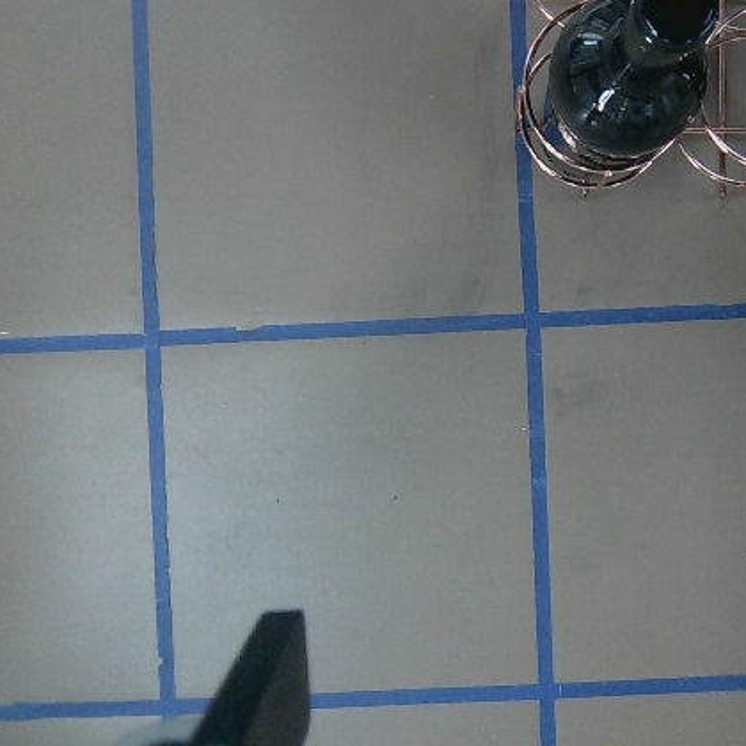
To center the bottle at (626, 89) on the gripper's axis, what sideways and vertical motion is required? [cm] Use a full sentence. It's 4.3 cm to the right and 13.6 cm up in the gripper's frame.
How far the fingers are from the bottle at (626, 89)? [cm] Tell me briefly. Estimated at 23.9 cm.
